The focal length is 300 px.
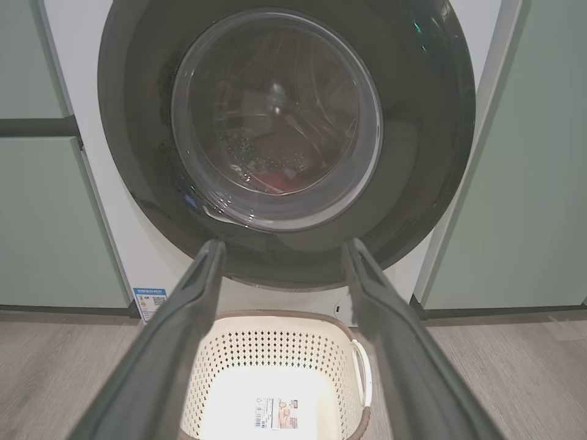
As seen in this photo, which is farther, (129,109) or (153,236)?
(153,236)

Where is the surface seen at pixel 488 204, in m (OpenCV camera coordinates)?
(0.349, -0.028, 0.533)

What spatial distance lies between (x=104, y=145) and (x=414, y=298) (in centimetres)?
70.6

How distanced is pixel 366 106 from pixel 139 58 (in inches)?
12.39

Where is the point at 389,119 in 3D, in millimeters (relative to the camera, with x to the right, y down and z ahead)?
(133, -141, 414)

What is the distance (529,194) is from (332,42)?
438mm

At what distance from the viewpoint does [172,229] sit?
0.51 meters

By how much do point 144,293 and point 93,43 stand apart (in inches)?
18.63

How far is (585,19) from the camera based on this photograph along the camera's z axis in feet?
1.24

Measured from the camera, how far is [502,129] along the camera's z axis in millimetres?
458

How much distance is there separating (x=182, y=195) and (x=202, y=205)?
3.6 cm

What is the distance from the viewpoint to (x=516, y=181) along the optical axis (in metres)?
0.51

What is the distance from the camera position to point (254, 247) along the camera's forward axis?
52.4 centimetres

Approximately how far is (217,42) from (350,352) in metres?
0.53

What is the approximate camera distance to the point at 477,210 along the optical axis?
0.54m

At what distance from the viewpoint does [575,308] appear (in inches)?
28.73

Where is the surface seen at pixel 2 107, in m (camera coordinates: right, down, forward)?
(-0.441, -0.170, 0.426)

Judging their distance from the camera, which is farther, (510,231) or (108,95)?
(510,231)

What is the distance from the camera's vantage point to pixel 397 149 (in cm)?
42.3

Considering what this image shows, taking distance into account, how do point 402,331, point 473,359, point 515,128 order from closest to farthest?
point 402,331 → point 515,128 → point 473,359

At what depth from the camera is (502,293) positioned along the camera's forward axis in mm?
664

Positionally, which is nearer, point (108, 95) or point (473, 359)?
point (108, 95)

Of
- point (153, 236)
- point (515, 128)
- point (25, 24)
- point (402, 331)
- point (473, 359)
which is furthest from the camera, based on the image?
point (473, 359)
